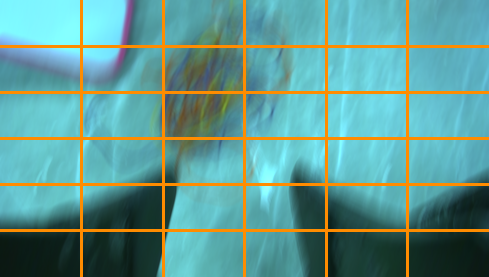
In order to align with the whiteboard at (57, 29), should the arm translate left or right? left
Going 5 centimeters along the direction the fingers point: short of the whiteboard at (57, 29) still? yes
